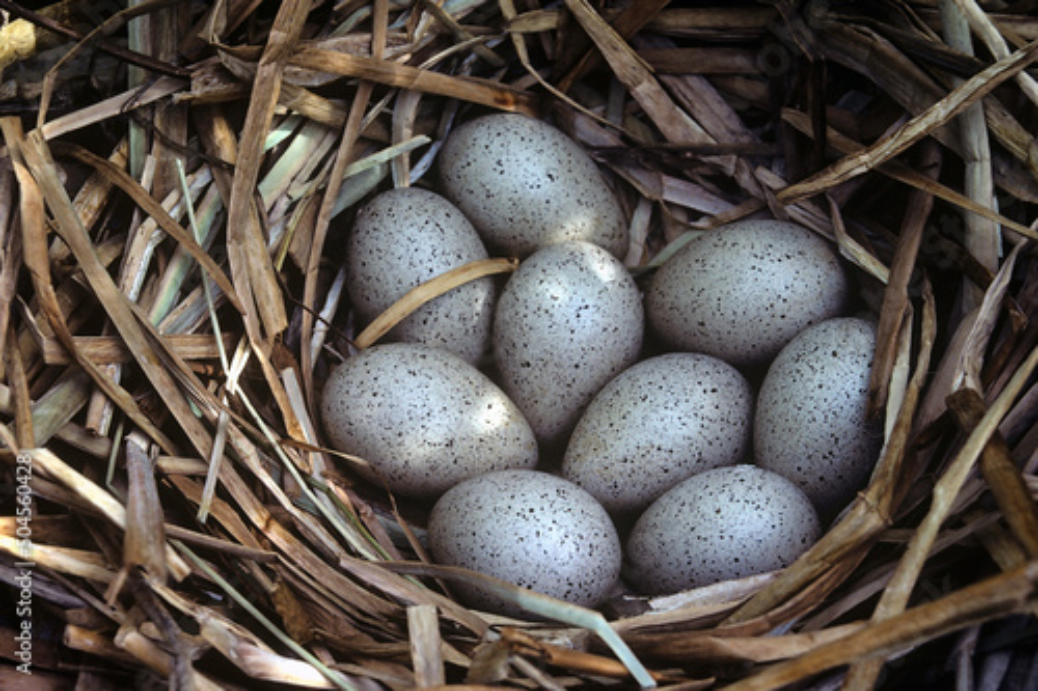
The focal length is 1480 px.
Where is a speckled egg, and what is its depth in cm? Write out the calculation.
Location: (422, 418)
Edge pixels: (322, 393), (536, 449)
Apparent size = √((536 − 322)² + (449 − 393)²) = 221 px
Real size ≈ 5.1 cm
Distance = focal length × real size / apparent size = 1480 × 5.1 / 221 = 34.2 cm
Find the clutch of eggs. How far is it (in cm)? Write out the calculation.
Location: (601, 380)
Edge pixels: (351, 289), (866, 476)
Apparent size = √((866 − 351)² + (476 − 289)²) = 548 px
Real size ≈ 12.8 cm
Distance = focal length × real size / apparent size = 1480 × 12.8 / 548 = 34.6 cm
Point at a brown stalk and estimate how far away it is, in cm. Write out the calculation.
Location: (864, 505)
Edge pixels: (744, 621), (931, 293)
Apparent size = √((931 − 744)² + (621 − 293)²) = 378 px
Real size ≈ 7.5 cm
Distance = focal length × real size / apparent size = 1480 × 7.5 / 378 = 29.4 cm
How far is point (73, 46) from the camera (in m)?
0.338
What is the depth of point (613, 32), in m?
0.364
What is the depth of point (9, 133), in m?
0.324
